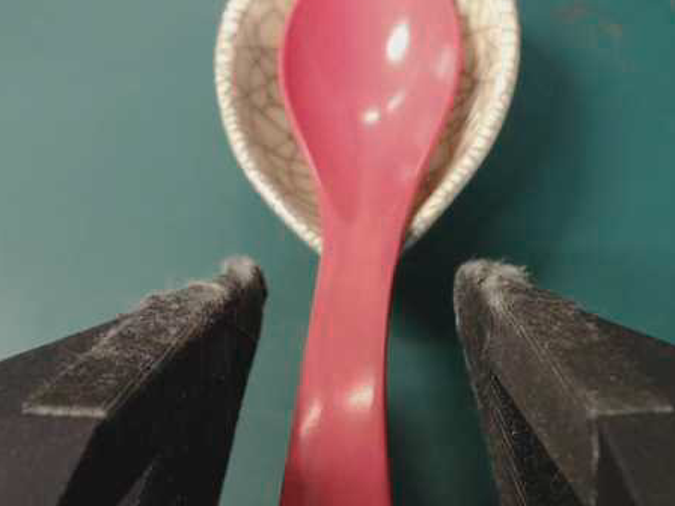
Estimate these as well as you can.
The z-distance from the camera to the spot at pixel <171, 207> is 21.7 centimeters.
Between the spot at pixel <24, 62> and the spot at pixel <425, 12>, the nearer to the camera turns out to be the spot at pixel <425, 12>.
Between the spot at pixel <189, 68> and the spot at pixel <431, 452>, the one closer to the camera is the spot at pixel <431, 452>.
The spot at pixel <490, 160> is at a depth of 21.4 centimeters.
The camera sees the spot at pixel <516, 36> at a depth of 19.6 centimeters.
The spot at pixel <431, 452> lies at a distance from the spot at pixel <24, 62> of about 14.4 centimeters.
